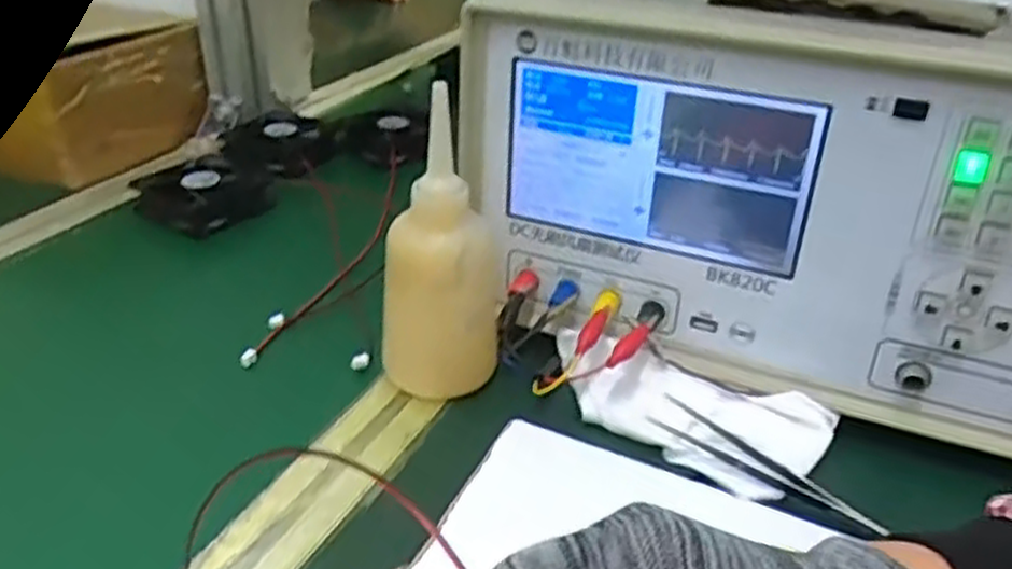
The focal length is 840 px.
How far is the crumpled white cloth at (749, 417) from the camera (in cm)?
43.2
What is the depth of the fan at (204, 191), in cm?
65.8
